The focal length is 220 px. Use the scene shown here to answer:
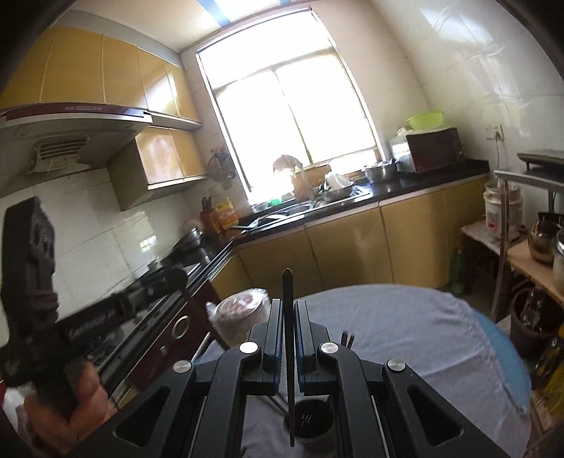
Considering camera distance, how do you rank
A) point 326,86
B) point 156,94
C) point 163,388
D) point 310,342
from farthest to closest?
point 326,86 > point 156,94 > point 310,342 > point 163,388

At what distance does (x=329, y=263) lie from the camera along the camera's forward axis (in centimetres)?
122.0

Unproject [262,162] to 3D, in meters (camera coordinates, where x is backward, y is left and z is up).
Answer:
(-1.672, 0.189, 0.700)

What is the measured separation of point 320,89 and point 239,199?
114.1cm

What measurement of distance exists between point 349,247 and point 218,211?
43.07 inches

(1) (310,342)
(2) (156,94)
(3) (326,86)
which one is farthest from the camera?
(3) (326,86)

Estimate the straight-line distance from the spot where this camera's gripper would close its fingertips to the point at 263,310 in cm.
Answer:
43.0

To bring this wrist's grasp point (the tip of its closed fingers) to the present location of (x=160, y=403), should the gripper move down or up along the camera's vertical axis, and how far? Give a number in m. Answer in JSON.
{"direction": "down", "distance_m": 0.019}

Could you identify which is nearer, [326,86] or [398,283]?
[398,283]

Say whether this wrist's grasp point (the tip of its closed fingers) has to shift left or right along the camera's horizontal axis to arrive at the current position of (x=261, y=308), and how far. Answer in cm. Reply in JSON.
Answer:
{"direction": "left", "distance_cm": 6.3}

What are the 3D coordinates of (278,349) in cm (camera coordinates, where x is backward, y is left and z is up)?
(-8.3, 0.3, -4.2)

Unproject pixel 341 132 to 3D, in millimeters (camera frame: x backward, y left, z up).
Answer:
(-1498, -438, 915)

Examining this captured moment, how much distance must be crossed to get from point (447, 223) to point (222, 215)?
5.370 ft

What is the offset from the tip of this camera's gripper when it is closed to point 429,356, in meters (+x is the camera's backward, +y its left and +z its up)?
(-0.216, -0.305, -0.193)

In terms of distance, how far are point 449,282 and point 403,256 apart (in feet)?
1.535

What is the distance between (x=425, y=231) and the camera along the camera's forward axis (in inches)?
42.05

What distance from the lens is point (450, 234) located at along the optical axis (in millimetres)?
1041

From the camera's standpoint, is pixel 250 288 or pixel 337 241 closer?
pixel 337 241

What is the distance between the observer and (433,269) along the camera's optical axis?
1.149 metres

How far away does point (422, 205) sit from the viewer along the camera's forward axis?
3.350 ft

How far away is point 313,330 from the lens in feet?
0.314

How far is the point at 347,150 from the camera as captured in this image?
1.546 meters

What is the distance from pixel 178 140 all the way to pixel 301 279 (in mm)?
1328

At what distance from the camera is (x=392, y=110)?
1304mm

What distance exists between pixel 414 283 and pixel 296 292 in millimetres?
766

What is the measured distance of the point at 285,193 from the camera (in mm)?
1729

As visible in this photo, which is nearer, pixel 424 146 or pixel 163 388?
pixel 163 388
